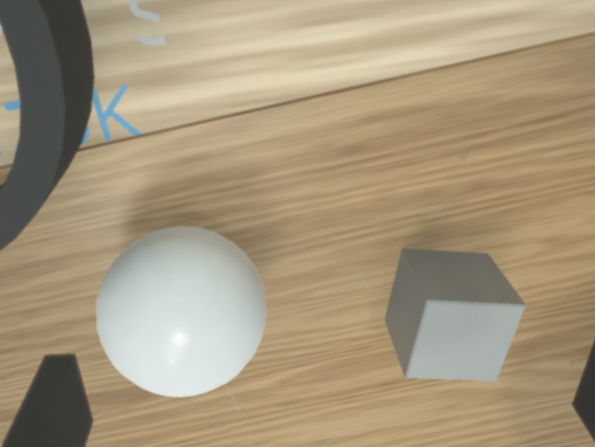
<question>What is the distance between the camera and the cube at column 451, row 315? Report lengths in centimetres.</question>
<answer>13.4 centimetres.</answer>
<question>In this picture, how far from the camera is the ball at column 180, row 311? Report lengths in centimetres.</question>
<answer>11.3 centimetres.</answer>
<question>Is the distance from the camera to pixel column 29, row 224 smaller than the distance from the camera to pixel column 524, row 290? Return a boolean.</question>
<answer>True</answer>
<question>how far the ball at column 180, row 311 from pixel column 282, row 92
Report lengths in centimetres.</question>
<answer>5.7 centimetres.</answer>
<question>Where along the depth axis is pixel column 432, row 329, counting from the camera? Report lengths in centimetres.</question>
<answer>13.6 centimetres.</answer>
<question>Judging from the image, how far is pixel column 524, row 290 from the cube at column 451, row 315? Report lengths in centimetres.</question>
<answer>4.2 centimetres.</answer>
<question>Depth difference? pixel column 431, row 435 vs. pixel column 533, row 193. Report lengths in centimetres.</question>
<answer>4.2 centimetres.</answer>
